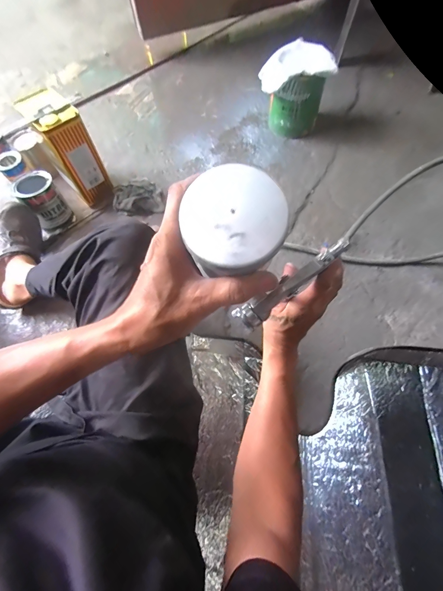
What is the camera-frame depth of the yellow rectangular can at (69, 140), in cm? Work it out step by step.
Opposite edges: (34, 92), (107, 199)
Physical size across the view ≈ 36.8 cm
Size in pixels = √((107 - 34)² + (199 - 92)²) = 130 px
Focal length ≈ 280 px
Distance = focal length · physical size / size in pixels = 280 · 36.8 / 130 = 79.3 cm
